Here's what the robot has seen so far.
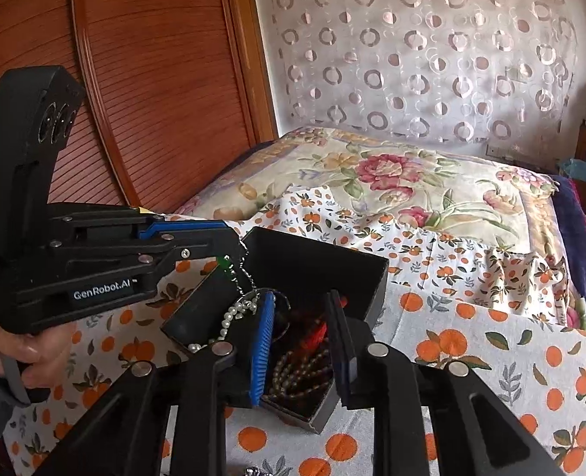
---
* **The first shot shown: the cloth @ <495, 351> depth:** 6.2 inches.
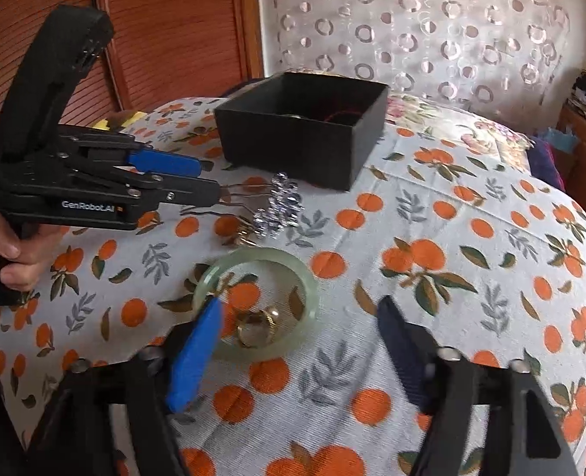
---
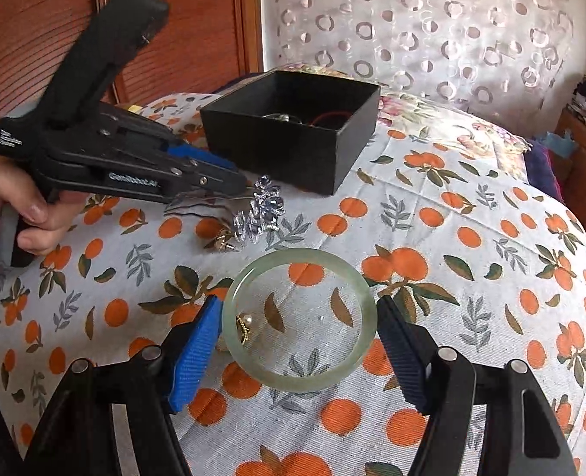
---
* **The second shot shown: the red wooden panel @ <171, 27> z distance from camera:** 28.0 inches.
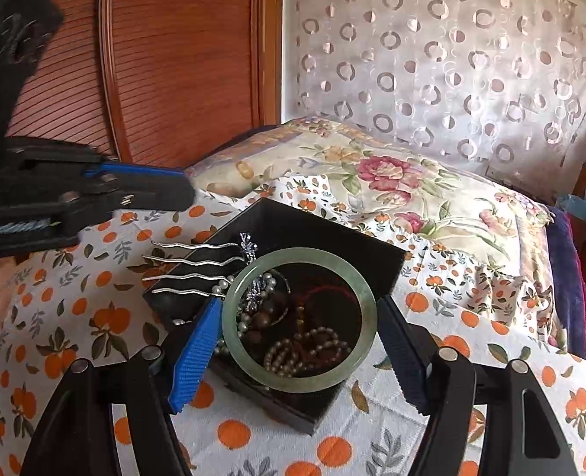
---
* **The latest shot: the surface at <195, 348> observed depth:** 3.3 inches.
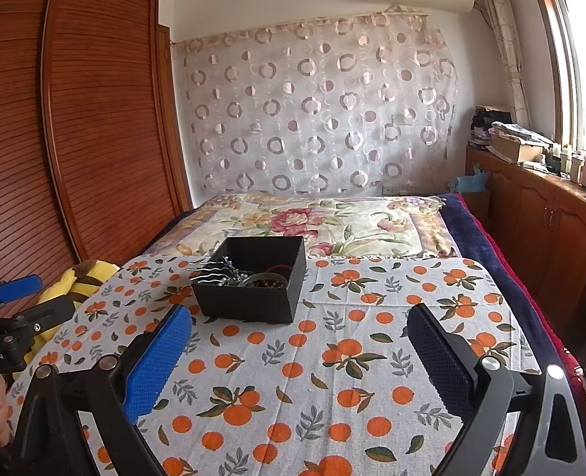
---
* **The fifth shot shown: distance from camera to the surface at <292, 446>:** 6.9 inches.
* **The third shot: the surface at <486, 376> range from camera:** 2.4 inches.
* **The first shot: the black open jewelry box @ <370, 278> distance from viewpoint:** 7.7 inches.
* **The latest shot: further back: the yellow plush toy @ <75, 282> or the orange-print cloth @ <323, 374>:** The yellow plush toy.
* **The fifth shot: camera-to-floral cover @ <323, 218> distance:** 49.6 inches.
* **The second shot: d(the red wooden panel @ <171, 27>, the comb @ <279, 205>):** 41.6 inches.
